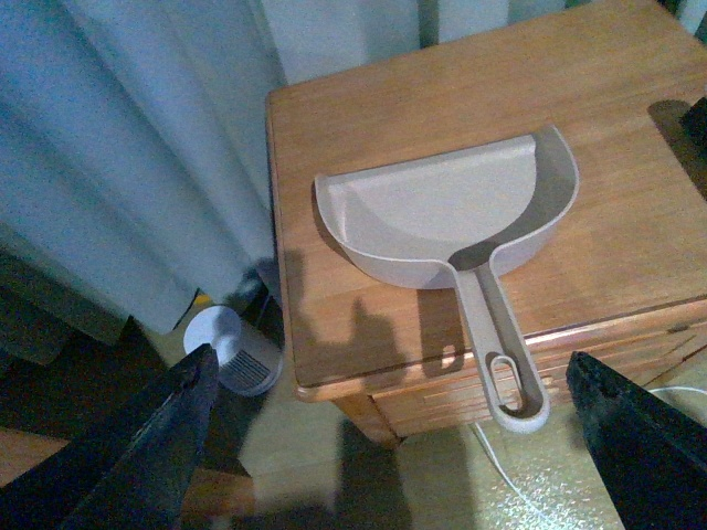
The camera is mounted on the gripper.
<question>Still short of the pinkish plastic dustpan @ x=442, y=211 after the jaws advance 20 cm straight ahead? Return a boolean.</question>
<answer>true</answer>
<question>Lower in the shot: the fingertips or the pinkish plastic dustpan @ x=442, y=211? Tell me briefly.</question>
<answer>In the shot, the fingertips appear lower than the pinkish plastic dustpan @ x=442, y=211.</answer>
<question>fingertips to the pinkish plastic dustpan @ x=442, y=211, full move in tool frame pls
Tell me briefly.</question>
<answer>It's 7.6 cm right, 9.0 cm down and 31.1 cm forward.</answer>
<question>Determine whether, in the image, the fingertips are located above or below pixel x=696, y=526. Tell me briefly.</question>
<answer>In the image, the fingertips are above pixel x=696, y=526.</answer>
